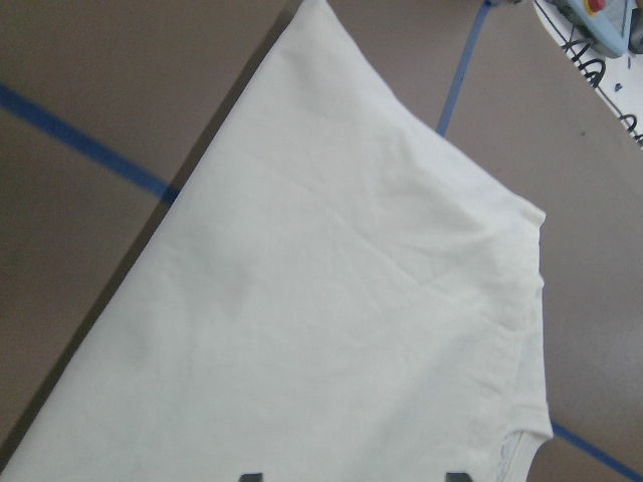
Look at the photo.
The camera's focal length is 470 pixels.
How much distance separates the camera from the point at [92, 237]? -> 8.8 inches
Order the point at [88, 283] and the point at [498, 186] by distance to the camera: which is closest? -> The point at [88, 283]
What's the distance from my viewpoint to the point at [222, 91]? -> 10.8 inches
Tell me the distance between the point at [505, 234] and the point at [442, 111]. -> 4.7 inches
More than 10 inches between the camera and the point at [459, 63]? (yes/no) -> Yes
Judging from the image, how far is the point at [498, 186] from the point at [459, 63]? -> 4.4 inches
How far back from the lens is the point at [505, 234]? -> 16.0 inches
